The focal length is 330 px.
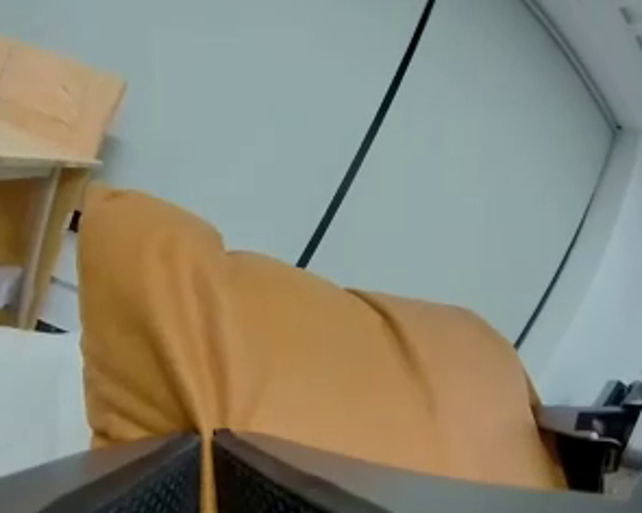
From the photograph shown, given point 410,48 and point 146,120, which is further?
point 410,48

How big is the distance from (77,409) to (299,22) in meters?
1.462

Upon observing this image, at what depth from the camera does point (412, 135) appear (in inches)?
58.51

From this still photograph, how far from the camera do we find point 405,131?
1470 millimetres

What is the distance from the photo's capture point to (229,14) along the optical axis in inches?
42.20

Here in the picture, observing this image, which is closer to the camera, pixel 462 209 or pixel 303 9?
pixel 303 9

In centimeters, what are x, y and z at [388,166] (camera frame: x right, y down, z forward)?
(30.2, -38.8, 147.6)

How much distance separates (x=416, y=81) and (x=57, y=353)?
1.639 metres

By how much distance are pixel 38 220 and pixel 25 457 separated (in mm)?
727

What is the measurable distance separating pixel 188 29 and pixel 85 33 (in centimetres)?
39.0

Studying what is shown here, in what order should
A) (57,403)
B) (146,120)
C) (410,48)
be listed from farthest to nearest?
(410,48), (146,120), (57,403)

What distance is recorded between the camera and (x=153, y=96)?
1.037 m

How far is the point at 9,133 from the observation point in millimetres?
469

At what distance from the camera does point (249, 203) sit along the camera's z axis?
1282 millimetres

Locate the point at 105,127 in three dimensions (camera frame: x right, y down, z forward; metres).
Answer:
(-0.637, -0.425, 0.832)

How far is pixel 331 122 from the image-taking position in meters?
1.335

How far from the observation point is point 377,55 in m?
1.342

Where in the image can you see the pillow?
(316, 364)
